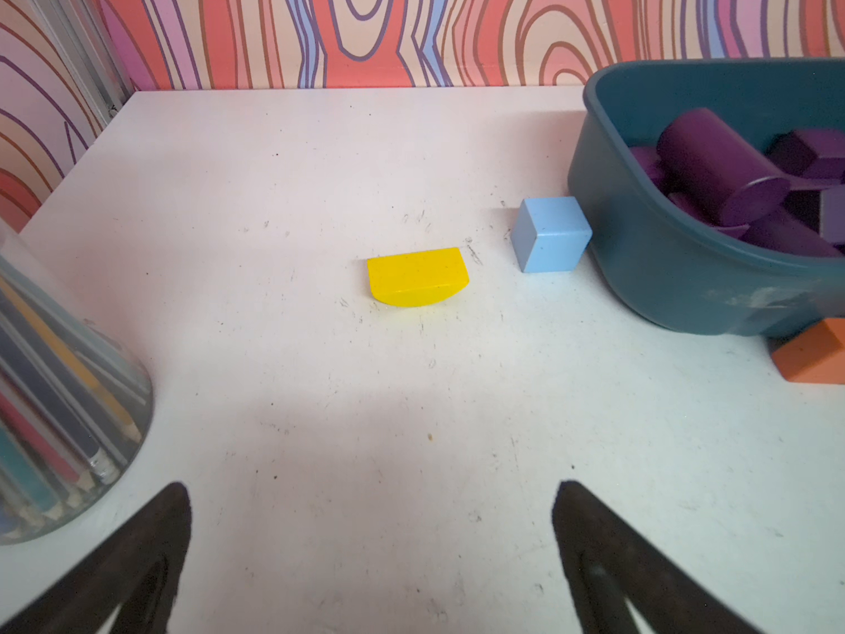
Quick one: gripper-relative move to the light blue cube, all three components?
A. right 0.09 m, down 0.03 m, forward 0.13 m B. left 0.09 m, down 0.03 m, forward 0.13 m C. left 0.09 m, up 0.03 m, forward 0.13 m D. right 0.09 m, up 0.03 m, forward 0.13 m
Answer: D
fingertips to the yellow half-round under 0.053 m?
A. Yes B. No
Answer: B
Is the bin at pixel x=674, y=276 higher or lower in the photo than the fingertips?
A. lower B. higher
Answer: B
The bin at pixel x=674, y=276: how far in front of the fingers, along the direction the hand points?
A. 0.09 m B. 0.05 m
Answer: A
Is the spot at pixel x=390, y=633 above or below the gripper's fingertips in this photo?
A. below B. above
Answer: A
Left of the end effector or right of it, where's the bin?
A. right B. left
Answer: A
